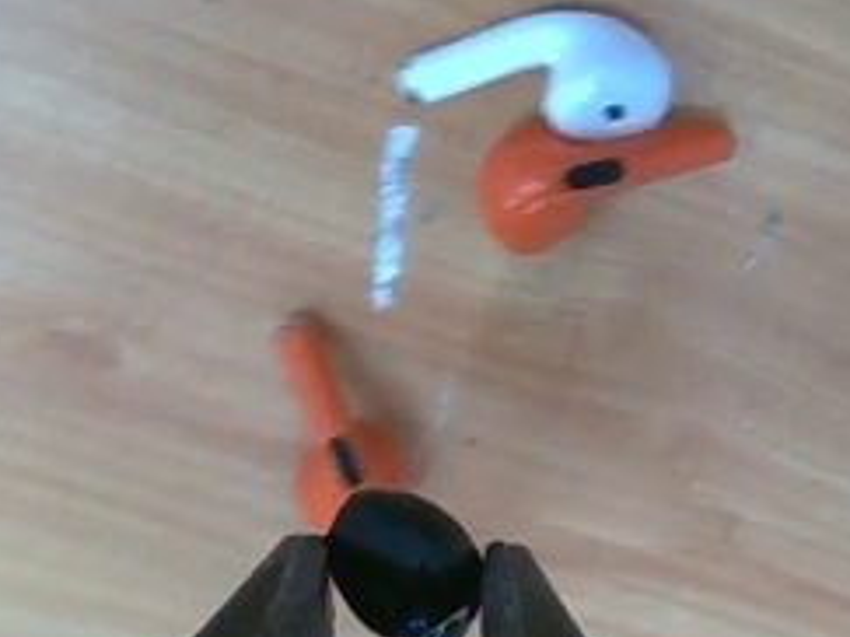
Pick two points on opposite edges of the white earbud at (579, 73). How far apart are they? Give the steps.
True span ≈ 2.8 cm
Edges: (450, 44), (671, 95)
Span in pixels = √((671 − 450)² + (95 − 44)²) = 227 px
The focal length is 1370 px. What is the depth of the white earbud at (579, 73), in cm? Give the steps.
Depth = focal length × true span ÷ span in pixels = 1370 × 2.8 ÷ 227 = 16.9 cm
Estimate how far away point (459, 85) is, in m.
0.171
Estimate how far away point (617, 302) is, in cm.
18.9
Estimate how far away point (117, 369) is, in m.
0.195
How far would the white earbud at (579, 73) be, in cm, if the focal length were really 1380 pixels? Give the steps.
Depth = focal length × true span ÷ span in pixels = 1380 × 2.8 ÷ 227 = 17.0 cm
